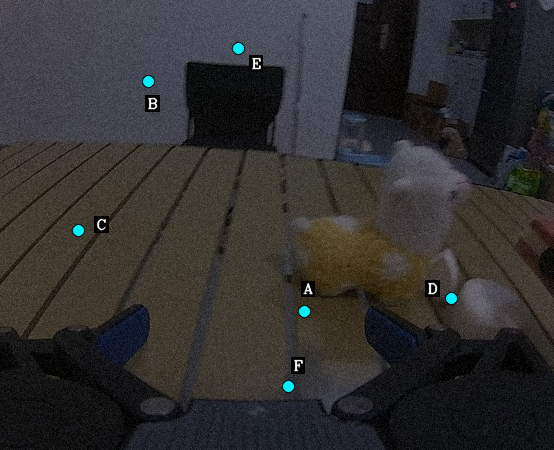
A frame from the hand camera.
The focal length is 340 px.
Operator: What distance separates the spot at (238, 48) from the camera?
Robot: About 144.6 centimetres
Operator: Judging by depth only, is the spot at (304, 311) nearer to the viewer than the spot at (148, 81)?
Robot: Yes
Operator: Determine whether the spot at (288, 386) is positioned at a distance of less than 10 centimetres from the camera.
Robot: No
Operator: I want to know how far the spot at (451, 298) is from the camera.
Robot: About 25.4 centimetres
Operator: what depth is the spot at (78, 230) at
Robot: About 28.2 centimetres
